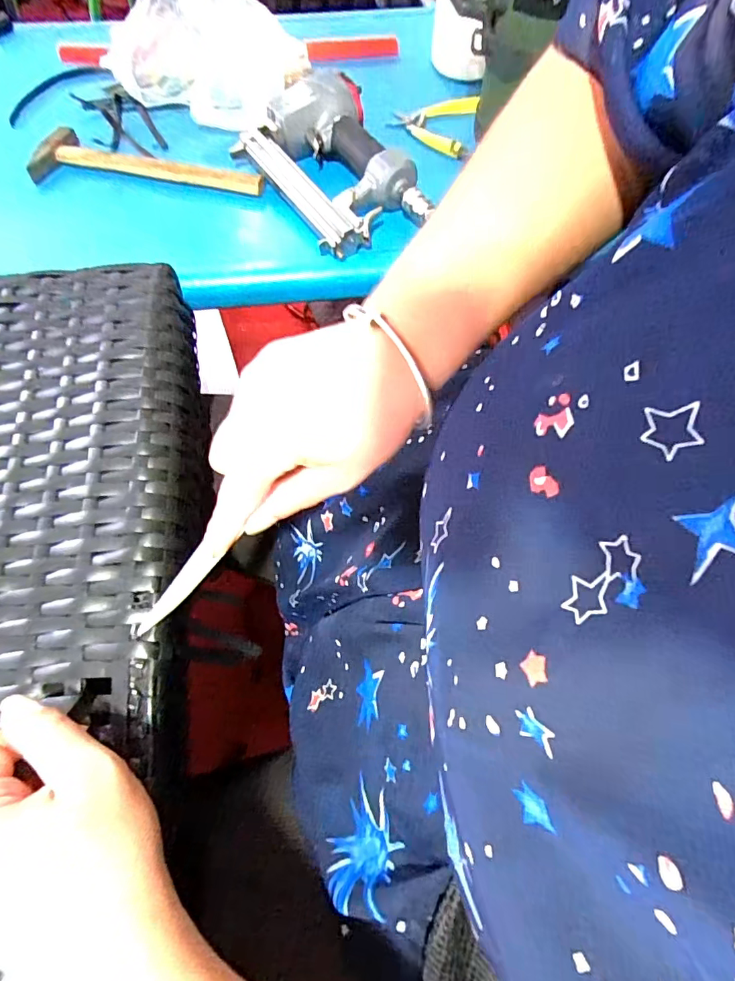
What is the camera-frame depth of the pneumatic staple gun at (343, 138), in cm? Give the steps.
Opposite edges: (287, 88), (419, 225)
Real size across the line of sight: about 21.7 cm
Apparent size = sqrt((419 - 287)^2 + (225 - 88)^2) = 190 px
Focal length: about 480 px
Depth = focal length * real size / apparent size = 480 * 21.7 / 190 = 54.8 cm
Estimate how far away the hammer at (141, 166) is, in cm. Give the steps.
Opposite edges: (26, 164), (262, 178)
Real size across the line of sight: about 28.2 cm
Apparent size = sqrt((262 - 26)^2 + (178 - 164)^2) = 236 px
Depth = focal length * real size / apparent size = 480 * 28.2 / 236 = 57.4 cm
